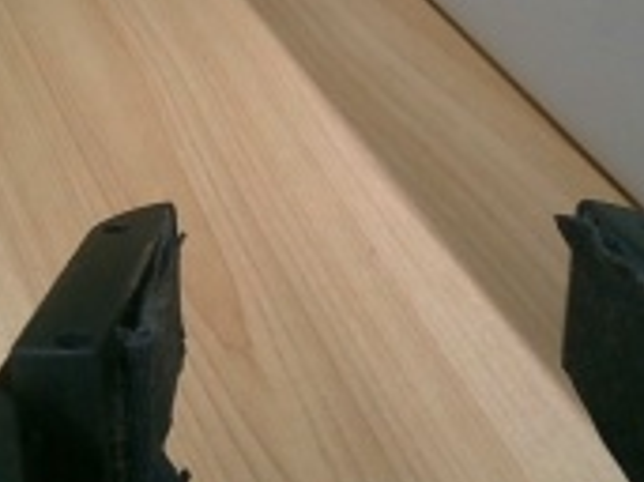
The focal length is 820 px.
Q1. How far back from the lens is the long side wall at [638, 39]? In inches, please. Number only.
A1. 6.5

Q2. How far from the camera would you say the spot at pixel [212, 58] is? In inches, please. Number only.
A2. 9.3

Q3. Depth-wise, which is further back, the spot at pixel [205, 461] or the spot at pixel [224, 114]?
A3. spot at pixel [224, 114]

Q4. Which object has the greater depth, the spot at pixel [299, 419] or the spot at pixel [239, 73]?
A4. spot at pixel [239, 73]

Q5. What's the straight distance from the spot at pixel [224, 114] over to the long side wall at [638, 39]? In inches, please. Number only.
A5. 4.3

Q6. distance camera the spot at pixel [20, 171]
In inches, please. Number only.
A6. 8.6

